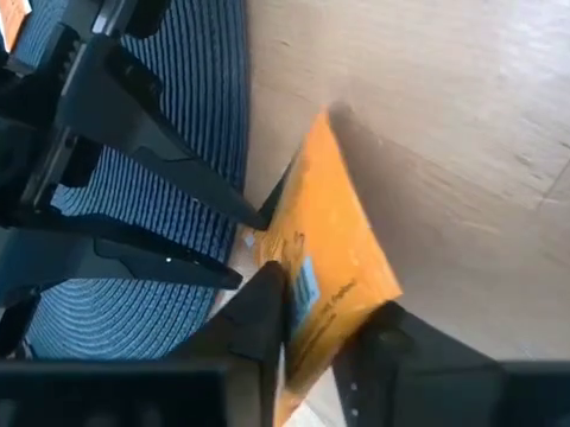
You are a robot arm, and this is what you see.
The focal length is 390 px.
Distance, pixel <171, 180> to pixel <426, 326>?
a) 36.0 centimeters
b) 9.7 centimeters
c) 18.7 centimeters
b
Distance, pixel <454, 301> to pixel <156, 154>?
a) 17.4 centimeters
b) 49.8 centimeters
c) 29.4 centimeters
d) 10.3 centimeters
d
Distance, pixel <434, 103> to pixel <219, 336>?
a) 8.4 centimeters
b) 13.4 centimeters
a
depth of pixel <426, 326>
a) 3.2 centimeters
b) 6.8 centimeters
b
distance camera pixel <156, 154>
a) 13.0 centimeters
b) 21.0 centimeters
a
